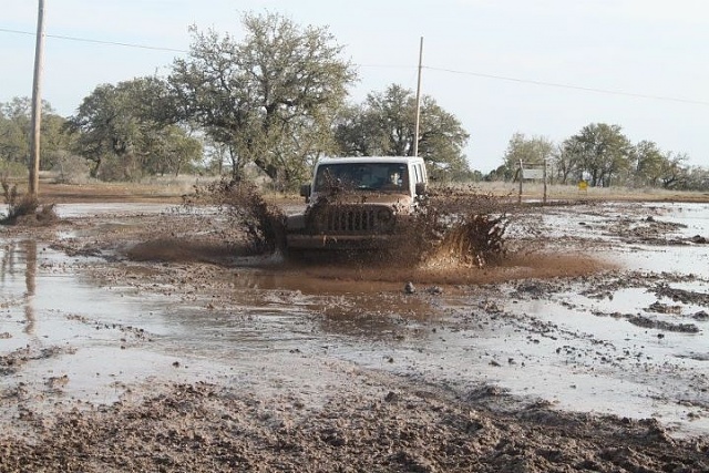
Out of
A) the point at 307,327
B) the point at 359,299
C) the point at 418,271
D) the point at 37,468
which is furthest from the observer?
the point at 418,271

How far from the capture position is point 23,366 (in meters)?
6.61

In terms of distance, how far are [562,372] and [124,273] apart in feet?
26.4

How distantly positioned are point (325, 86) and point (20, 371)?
38.0 metres

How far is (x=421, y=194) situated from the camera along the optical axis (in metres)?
14.1

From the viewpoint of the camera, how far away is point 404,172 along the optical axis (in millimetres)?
14531

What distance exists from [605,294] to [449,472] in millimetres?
7769

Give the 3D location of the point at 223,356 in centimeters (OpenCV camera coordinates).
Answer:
(-112, 102, 726)

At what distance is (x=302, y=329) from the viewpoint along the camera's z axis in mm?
8664

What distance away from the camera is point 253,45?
141ft

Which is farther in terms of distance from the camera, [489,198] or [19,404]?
[489,198]

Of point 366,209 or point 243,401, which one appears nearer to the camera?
point 243,401

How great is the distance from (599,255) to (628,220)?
13.4 m

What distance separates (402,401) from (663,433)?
168 centimetres

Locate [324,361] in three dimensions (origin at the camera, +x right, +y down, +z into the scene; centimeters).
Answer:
(-26, 105, 716)

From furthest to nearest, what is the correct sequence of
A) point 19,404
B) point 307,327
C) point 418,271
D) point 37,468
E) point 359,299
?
point 418,271
point 359,299
point 307,327
point 19,404
point 37,468

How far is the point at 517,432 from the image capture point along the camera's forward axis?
5121mm

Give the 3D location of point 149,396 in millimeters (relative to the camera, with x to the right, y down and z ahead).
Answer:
(-1409, 1094, 5863)

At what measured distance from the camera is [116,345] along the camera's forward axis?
7.60 meters

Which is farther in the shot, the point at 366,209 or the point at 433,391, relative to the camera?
the point at 366,209

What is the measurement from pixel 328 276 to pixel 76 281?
365cm

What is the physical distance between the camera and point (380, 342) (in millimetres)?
8023

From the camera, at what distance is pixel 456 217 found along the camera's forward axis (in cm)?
1391
